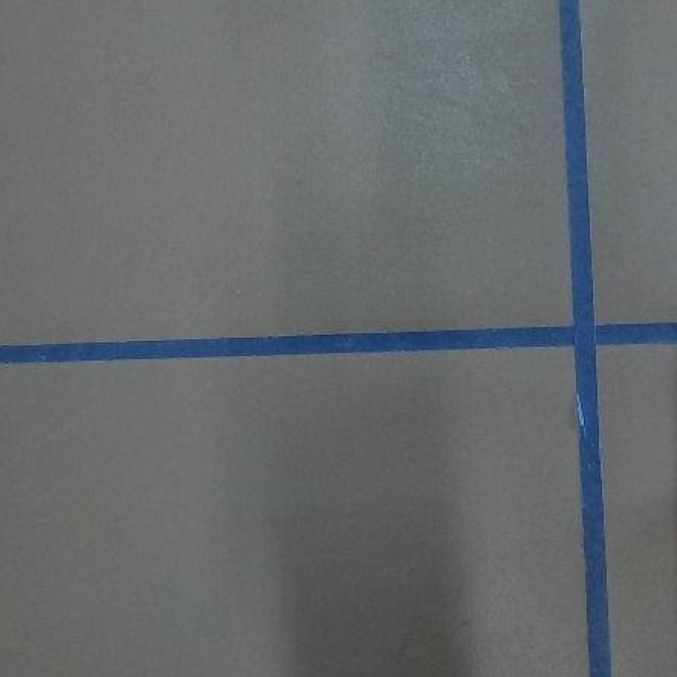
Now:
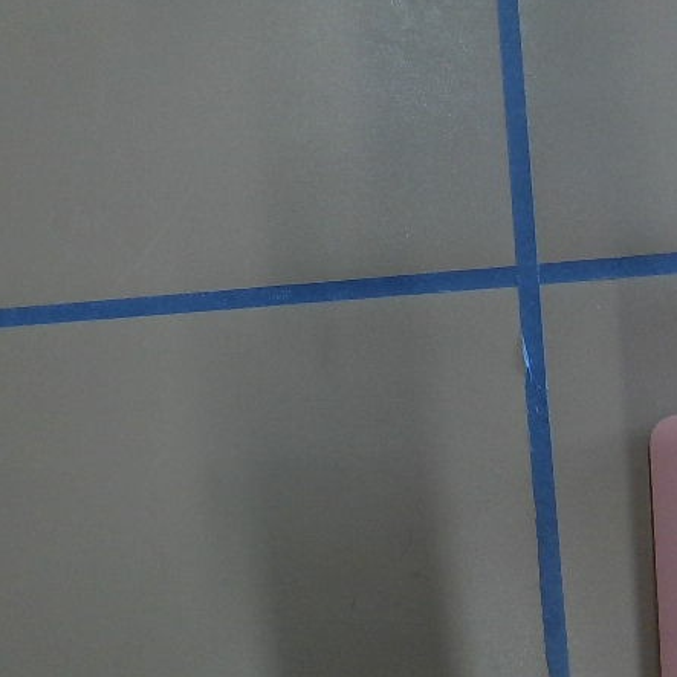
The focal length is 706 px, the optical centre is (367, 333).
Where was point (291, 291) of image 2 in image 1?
[352, 339]
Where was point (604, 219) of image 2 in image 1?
[660, 284]
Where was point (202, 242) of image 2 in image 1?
[268, 288]
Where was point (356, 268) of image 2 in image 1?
[417, 320]
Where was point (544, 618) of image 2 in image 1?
[591, 672]
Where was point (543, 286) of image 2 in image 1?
[599, 347]
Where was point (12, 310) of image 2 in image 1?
[80, 346]
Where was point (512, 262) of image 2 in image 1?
[570, 322]
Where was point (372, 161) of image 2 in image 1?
[436, 218]
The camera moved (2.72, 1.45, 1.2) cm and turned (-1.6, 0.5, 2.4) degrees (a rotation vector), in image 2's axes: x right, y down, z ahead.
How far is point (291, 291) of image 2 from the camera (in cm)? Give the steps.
Match in image 1: (352, 339)
Lens distortion: small
Corrected for the turn = (352, 339) rotated by (1.6, -0.5, -2.4) degrees = (346, 320)
Shift in x = 346 - 291 = 55 px
Pixels from centre = 346 - 367 = -21 px
Depth = (focal length * move right - pixels from centre * move ahead) / shift = (706 * 2.72 - (-21) * 1.2) / 55 = (1920.32 - (-25.2)) / 55 = 1945.52 / 55 = 35.4 cm
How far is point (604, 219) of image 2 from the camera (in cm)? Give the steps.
Match in image 1: (660, 284)
Lens distortion: small
Corrected for the turn = (660, 284) rotated by (1.6, -0.5, -2.4) degrees = (651, 252)
Shift in x = 651 - 604 = 47 px
Pixels from centre = 651 - 367 = 284 px
Depth = (focal length * move right - pixels from centre * move ahead) / shift = (706 * 2.72 - 284 * 1.2) / 47 = (1920.32 - 340.8) / 47 = 1579.52 / 47 = 33.6 cm
